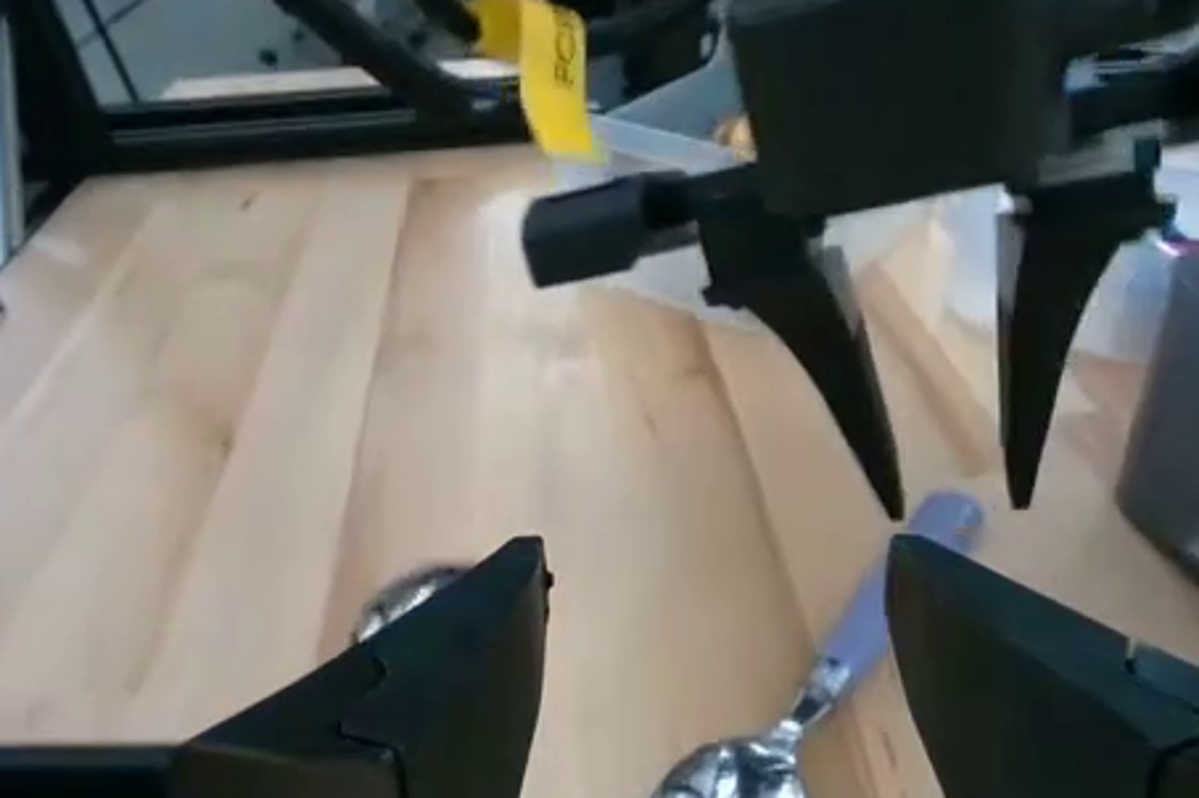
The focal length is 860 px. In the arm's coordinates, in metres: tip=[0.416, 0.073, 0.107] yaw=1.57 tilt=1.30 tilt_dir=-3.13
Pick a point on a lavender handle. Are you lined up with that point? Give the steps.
Lavender handle: at (859, 635)
Spot straight below the gripper: below the picture
Error right in the picture ≈ 0.043 m
Error up in the picture ≈ 0.076 m
Picture right, in the arm's axes = (cos(yaw), sin(yaw)) = (cos(1.57), sin(1.57)) = (0.001, 1.000)
Picture up, in the arm's axes = (-sin(yaw), cos(yaw)) = (-1.000, 0.001)
Move = error right × picture right + error up × picture up = 0.043 × (0.001, 1.000) + 0.076 × (-1.000, 0.001) = (-0.076, 0.043) m
New position = tip + move = (0.416, 0.073) + (-0.076, 0.043) = (0.340, 0.116) m
Length of the move = √((-0.076)² + 0.043²) = 0.087 m
Lined up (within 0.02 m)? 0.087 ≥ 0.02, so no
